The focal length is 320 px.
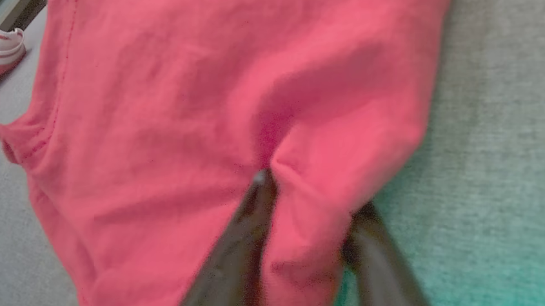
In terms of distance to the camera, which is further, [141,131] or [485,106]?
[141,131]

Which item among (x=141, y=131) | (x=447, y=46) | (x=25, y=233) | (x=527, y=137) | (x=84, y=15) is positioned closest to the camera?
(x=527, y=137)

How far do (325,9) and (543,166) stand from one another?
74mm

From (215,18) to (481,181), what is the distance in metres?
0.10

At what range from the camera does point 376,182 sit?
0.267 feet

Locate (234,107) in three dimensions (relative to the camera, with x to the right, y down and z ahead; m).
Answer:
(-0.013, -0.016, 0.110)

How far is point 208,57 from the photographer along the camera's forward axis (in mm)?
111

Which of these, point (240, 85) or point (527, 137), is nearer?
point (527, 137)

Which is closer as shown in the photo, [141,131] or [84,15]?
[141,131]

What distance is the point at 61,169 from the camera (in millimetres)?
138

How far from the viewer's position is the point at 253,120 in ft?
0.34

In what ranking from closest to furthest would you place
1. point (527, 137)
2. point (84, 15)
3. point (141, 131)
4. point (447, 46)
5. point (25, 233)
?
point (527, 137)
point (447, 46)
point (141, 131)
point (84, 15)
point (25, 233)

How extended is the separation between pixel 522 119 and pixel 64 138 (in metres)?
0.16

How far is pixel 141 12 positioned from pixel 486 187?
129 mm

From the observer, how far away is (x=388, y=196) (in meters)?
0.09

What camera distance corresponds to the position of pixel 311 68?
0.09 meters

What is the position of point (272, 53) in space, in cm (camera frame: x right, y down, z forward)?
(0.0, -3.3, 10.4)

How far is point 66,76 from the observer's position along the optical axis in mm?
143

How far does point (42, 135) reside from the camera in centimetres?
15.1

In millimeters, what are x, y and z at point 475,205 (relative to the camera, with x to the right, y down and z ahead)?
(51, 13, 76)

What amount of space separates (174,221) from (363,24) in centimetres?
8.8

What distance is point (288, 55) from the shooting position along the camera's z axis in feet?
0.33

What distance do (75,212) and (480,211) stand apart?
0.14 m
